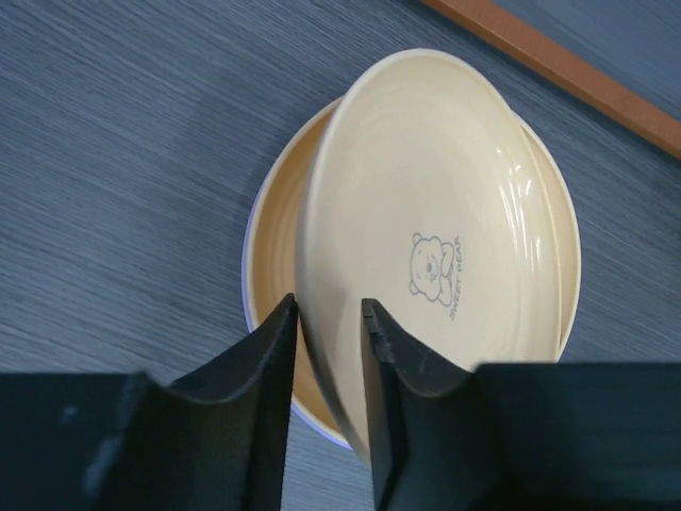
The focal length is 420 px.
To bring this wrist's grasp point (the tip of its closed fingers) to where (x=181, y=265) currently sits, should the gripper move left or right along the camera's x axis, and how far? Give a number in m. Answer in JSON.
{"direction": "left", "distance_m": 0.083}

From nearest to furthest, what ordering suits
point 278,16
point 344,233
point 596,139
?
point 344,233, point 278,16, point 596,139

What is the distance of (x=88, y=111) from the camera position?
8.43 inches

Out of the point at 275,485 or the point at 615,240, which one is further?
the point at 615,240

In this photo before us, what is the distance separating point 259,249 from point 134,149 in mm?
91

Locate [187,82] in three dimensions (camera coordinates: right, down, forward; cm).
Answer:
(-8.5, -9.7, 22.9)

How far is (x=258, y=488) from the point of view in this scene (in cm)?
7.2

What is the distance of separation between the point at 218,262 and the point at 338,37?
155mm

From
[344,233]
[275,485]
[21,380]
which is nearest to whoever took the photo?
[21,380]

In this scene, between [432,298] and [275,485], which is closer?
[275,485]

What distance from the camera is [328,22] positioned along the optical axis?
9.97 inches

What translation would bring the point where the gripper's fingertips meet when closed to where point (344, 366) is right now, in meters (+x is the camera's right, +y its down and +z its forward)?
(0.004, 0.022, 0.004)

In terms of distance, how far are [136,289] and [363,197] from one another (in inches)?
5.10

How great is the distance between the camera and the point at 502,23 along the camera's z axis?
0.854ft

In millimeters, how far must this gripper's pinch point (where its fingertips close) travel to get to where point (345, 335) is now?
16

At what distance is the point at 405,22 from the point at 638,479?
29.2 cm

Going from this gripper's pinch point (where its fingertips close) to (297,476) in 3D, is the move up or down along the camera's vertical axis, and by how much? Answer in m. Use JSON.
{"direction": "down", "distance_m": 0.107}

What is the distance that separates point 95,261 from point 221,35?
142mm

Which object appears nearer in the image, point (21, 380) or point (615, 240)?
point (21, 380)

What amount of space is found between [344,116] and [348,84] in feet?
0.33

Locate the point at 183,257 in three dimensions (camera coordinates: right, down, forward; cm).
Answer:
(-8.5, 0.0, 22.4)

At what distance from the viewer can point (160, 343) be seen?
0.719ft

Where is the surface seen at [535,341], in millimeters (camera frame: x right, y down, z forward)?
(112, 48, 239)

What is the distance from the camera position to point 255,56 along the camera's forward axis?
0.24m

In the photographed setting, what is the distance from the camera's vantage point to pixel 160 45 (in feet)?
0.74

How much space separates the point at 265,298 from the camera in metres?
0.20

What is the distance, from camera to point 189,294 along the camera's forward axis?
0.22 metres
